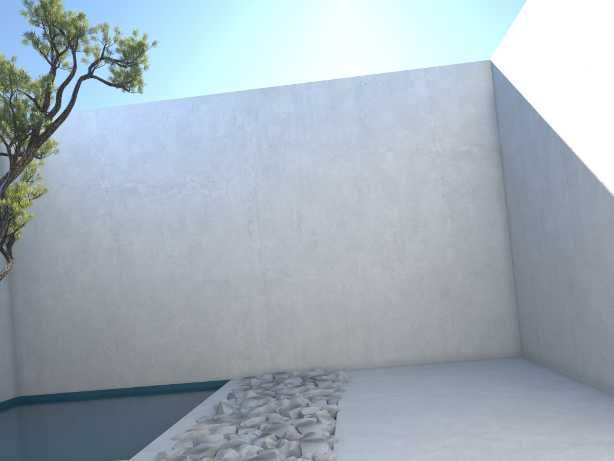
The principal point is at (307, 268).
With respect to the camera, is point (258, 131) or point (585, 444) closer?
point (585, 444)

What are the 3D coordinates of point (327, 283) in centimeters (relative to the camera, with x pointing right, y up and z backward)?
(20, -13, -500)

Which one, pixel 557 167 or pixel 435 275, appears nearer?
pixel 557 167

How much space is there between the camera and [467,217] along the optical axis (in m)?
4.91

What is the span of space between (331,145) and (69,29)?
2.78m

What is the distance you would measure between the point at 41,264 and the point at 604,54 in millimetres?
4979

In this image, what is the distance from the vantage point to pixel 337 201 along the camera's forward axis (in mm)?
5014

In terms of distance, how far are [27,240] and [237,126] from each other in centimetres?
237

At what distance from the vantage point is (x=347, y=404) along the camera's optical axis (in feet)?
11.6

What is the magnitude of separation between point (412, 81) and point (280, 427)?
3.52 metres

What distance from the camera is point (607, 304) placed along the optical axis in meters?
3.12

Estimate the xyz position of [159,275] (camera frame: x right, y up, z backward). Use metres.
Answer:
(-1.43, -0.06, -5.14)

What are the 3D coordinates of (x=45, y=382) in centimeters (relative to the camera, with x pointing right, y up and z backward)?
(-257, -111, -520)

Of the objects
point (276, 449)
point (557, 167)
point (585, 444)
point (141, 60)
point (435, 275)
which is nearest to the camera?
point (585, 444)

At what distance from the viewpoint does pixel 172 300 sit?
16.8 feet

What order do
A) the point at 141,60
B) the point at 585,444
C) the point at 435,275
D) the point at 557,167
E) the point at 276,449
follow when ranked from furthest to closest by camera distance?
the point at 435,275 → the point at 557,167 → the point at 141,60 → the point at 276,449 → the point at 585,444

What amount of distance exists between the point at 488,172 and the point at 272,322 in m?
2.45

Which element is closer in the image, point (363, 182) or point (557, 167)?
point (557, 167)

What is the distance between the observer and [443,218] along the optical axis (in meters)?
4.93

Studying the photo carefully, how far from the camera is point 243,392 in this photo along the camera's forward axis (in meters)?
4.17

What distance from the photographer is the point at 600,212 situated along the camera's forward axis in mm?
3103

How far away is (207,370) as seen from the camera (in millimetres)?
5071

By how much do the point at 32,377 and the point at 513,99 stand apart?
513cm
